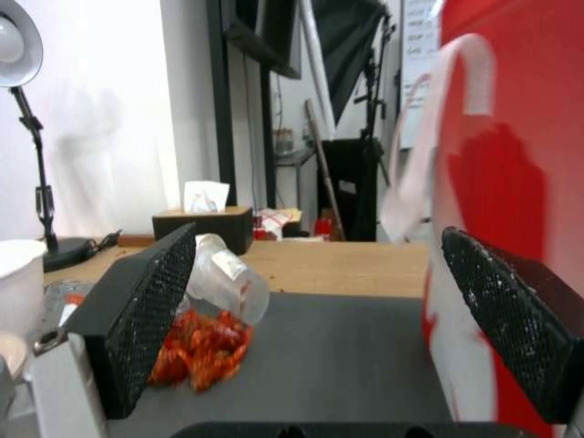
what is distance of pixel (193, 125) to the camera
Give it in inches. 35.2 inches.
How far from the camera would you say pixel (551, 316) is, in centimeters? 7.3 centimeters.
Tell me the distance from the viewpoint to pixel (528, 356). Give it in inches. 3.1 inches.
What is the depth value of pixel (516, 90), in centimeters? 15.3 centimeters.
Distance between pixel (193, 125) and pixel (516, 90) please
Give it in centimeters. 86.7 centimeters.
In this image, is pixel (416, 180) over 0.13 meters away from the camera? Yes.
